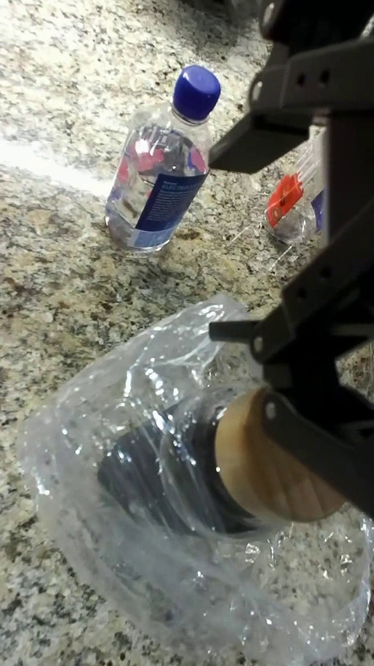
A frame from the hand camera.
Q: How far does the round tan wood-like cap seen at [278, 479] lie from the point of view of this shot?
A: Roughly 5.6 inches from the viewpoint.
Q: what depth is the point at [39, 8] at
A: The depth is 19.3 inches.
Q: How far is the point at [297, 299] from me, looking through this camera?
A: Roughly 3.8 inches from the viewpoint.
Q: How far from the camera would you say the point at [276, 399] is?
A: It's about 4.5 inches away.
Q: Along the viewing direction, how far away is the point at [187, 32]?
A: 22.6 inches.
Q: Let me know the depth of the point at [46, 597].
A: I'd estimate 11.7 inches.
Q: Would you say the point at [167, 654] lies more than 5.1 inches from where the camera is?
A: Yes.
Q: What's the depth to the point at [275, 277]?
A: Close to 18.6 inches.
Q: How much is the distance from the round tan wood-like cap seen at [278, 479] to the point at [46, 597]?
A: Just about 9.4 inches.
